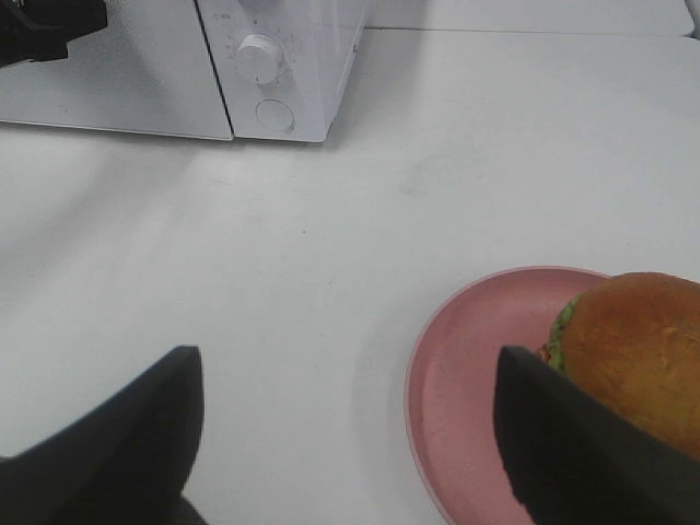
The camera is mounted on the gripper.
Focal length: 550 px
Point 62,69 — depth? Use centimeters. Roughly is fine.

52

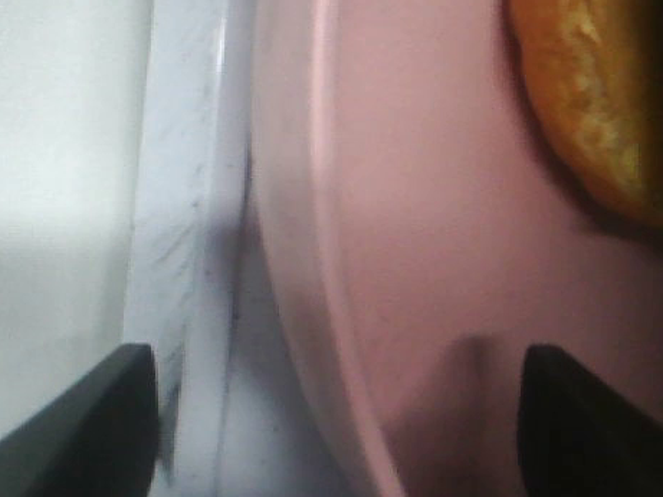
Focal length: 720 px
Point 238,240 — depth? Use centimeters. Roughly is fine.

12

